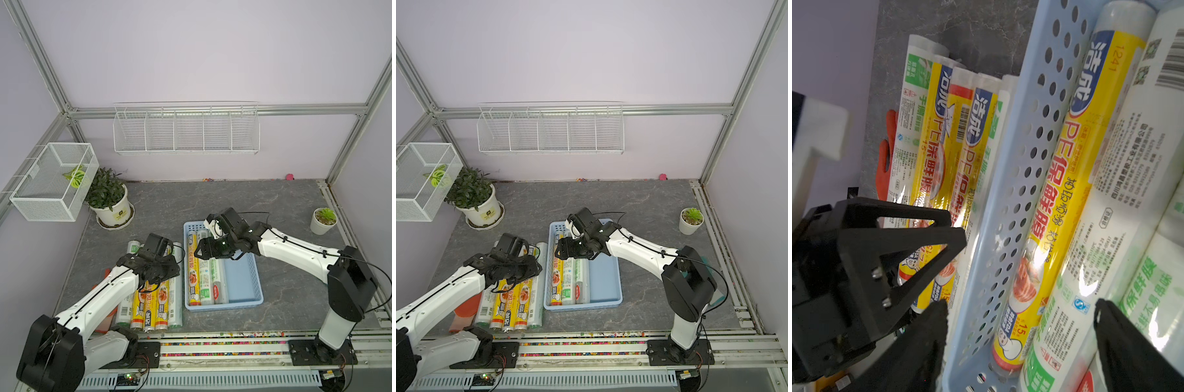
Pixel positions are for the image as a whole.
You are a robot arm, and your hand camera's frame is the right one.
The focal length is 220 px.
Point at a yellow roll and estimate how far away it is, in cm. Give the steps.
Position in the image: (1046, 216)
Endpoints: (1046, 177), (1088, 192)
Span in the image = √((1088 - 1046)² + (192 - 177)²) = 45 px
Real span ≈ 3.4 cm
Distance from the camera = focal length · real span / span in the image = 220 · 3.4 / 45 = 16.6 cm
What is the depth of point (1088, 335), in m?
0.16
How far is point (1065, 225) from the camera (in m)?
0.17
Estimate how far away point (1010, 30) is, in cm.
23.1
